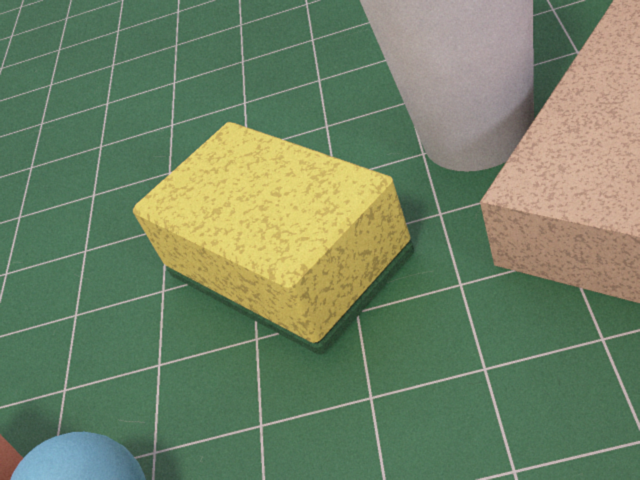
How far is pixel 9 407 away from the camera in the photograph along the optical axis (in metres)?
0.342

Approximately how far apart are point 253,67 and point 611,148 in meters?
0.220

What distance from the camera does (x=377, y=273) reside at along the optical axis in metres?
0.323

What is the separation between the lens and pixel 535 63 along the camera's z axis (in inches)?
15.65

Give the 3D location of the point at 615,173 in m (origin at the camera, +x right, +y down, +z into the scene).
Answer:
(0.096, -0.022, 0.289)

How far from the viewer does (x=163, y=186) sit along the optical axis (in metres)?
0.345

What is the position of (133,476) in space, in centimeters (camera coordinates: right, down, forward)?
(-5.6, 7.1, 26.9)

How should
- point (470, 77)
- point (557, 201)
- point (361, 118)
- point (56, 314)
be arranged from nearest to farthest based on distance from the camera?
point (557, 201) → point (470, 77) → point (56, 314) → point (361, 118)

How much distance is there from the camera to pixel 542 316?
0.300 m

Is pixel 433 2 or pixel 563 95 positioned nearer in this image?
pixel 433 2

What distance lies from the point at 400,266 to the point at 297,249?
51mm

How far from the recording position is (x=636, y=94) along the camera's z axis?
1.027 feet

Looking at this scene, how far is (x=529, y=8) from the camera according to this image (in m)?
0.320

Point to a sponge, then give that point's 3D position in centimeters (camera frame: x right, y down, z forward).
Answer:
(278, 232), at (-1.4, -0.3, 30.7)

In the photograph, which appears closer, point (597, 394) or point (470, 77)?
point (597, 394)

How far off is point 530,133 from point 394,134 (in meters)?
0.087

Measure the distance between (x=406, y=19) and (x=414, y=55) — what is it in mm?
17

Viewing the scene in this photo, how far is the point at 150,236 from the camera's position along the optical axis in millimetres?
348
